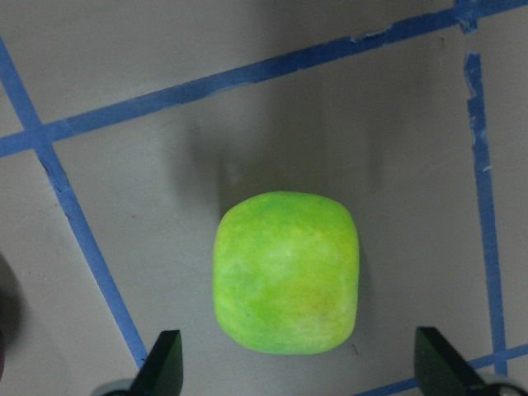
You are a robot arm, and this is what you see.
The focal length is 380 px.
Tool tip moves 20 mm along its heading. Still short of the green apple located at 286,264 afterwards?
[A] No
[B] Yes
[A] No
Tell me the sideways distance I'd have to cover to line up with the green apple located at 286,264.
left by 4 mm
